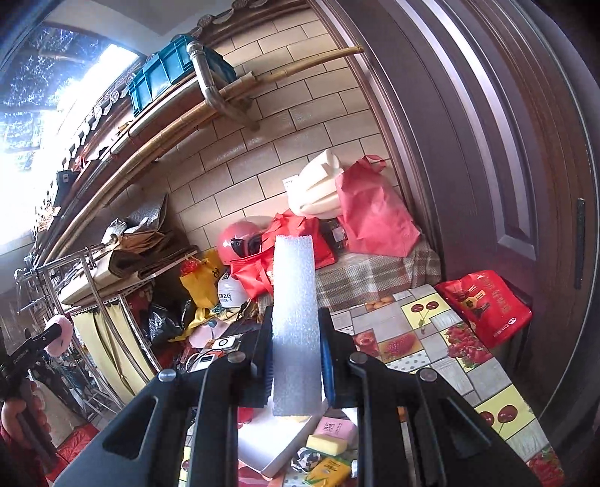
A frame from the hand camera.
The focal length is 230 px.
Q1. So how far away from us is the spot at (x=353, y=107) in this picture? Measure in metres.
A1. 0.968 m

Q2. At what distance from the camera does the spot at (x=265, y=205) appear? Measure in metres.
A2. 1.176 m

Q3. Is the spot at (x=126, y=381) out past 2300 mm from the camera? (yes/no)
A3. no

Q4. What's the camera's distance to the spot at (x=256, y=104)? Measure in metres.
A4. 1.027 m

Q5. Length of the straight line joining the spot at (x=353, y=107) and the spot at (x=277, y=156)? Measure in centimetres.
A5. 46.9 cm

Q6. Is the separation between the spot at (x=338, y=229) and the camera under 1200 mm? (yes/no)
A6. yes

